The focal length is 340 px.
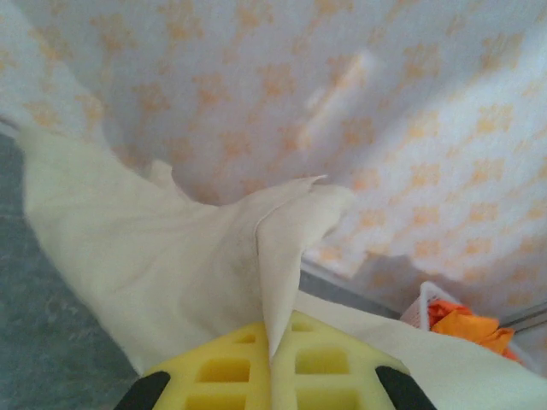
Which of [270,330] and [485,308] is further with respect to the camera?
[485,308]

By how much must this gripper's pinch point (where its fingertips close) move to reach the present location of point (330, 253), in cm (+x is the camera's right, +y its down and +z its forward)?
(12.5, 6.4, 60.4)

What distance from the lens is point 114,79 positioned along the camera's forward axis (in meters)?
0.48

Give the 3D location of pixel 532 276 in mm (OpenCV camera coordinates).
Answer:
(547, 146, 691)

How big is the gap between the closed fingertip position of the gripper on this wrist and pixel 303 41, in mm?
411

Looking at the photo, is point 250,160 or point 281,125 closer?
point 281,125

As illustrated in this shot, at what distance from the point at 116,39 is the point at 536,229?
750 millimetres

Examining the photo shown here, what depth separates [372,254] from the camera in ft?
2.27

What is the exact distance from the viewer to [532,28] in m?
0.39

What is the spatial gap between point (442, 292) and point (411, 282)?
64 millimetres

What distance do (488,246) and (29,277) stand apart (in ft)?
2.48

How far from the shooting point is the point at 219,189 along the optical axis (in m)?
0.60

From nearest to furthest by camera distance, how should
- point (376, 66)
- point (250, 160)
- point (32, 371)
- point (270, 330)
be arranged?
point (270, 330) < point (32, 371) < point (376, 66) < point (250, 160)

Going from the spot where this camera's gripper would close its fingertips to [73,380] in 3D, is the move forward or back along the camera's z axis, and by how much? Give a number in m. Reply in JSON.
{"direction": "forward", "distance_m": 0.285}

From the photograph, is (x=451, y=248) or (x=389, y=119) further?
(x=451, y=248)

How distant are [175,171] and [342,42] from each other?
0.34m

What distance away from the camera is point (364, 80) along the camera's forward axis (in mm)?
450

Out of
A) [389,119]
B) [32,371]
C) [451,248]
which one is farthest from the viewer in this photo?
[451,248]

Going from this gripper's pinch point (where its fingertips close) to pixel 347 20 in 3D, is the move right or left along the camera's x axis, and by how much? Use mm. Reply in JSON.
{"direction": "right", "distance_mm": 93}

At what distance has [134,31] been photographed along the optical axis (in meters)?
0.43

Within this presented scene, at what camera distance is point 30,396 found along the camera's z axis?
0.35 m

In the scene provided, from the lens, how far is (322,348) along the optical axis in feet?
0.23

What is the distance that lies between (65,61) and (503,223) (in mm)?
758

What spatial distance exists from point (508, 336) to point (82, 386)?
2.544ft

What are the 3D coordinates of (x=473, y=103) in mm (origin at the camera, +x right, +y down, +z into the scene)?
(280, -140, 456)

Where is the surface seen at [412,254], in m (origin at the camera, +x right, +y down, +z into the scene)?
(0.291, 0.100, 0.681)

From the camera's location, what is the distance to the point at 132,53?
0.45 metres
